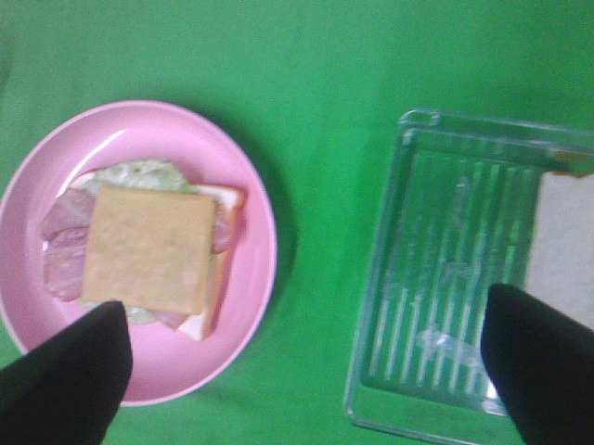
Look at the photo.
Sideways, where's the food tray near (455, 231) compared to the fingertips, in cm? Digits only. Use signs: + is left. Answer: -11.6
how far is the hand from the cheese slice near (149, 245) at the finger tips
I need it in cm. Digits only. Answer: 22.8
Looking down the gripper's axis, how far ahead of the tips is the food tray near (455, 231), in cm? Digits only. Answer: 19.8
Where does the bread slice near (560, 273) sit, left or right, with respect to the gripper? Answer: right
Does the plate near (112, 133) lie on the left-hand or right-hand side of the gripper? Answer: left
